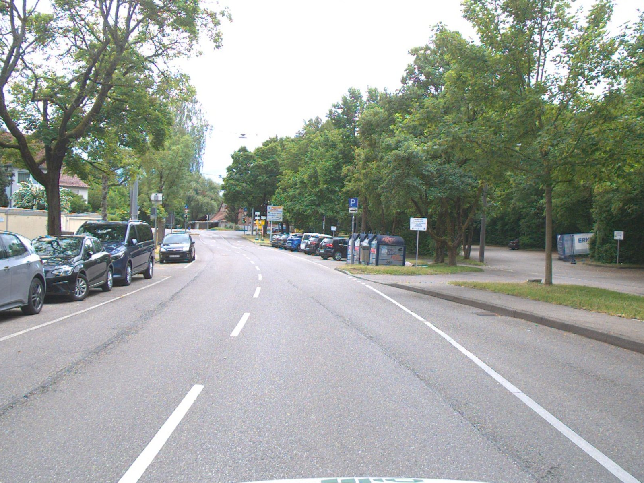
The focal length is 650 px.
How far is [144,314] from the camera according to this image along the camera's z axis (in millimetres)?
12639

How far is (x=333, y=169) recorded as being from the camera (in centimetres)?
5310

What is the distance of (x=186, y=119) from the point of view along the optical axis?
6420 cm

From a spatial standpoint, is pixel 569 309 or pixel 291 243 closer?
pixel 569 309

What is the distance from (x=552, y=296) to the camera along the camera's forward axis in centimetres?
1498

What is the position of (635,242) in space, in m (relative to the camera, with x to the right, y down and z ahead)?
(20.14, 0.10, 41.22)

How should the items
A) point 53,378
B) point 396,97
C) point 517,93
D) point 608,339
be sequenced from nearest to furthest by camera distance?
point 53,378 → point 608,339 → point 517,93 → point 396,97

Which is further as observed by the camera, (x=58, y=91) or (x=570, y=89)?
(x=58, y=91)

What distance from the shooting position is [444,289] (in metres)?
17.4

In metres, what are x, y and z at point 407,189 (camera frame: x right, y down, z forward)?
(3.66, -2.12, 27.71)

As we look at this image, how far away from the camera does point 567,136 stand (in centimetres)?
1660

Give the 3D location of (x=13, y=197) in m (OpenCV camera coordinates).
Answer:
(-29.11, -3.98, 62.07)

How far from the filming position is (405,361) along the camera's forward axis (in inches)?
322

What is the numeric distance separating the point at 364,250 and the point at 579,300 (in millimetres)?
16328

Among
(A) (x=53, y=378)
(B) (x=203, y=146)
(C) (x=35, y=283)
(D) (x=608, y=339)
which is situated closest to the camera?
(A) (x=53, y=378)

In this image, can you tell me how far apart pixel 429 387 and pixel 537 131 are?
1234cm

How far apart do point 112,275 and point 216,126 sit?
4476 cm

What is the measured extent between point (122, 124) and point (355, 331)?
42.1 feet

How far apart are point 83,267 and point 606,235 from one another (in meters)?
36.8

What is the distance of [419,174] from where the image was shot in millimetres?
30100

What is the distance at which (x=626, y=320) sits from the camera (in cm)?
1129

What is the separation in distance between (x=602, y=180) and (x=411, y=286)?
19.5ft

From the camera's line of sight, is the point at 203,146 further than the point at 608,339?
Yes
